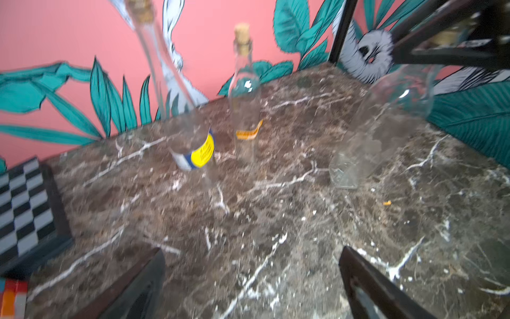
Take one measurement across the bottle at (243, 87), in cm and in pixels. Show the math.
True size ≈ 28.3 cm
Opposite edges: (240, 23), (248, 166)
Size in pixels = √((248 - 240)² + (166 - 23)²) = 143 px
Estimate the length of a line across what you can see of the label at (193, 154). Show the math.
True size ≈ 7.7 cm
Opposite edges: (177, 165), (214, 142)
Size in pixels = √((214 - 177)² + (165 - 142)²) = 44 px
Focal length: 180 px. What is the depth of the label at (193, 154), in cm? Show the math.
Depth = focal length × true size / size in pixels = 180 × 7.7 / 44 = 31.5 cm
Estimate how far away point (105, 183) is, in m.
0.427
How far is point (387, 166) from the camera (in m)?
0.437
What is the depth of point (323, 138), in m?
0.497
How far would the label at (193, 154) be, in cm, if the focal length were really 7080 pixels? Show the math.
Depth = focal length × true size / size in pixels = 7080 × 7.7 / 44 = 1239.0 cm
